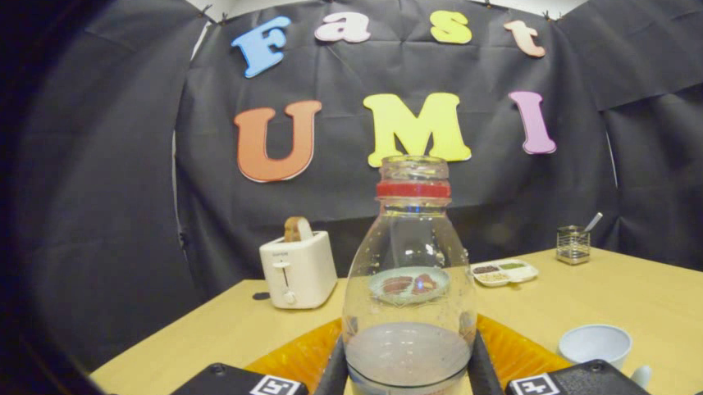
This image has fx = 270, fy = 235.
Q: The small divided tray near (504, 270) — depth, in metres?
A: approximately 0.551 meters
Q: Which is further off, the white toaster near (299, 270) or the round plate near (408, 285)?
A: the white toaster
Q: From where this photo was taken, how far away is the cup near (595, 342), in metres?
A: approximately 0.126 meters
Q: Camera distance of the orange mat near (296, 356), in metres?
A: approximately 0.097 meters
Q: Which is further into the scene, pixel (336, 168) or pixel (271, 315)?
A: pixel (336, 168)
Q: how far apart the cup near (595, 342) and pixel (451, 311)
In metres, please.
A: approximately 0.202 meters
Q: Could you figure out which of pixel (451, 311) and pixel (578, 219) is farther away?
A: pixel (578, 219)
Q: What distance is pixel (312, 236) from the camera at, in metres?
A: approximately 0.655 meters
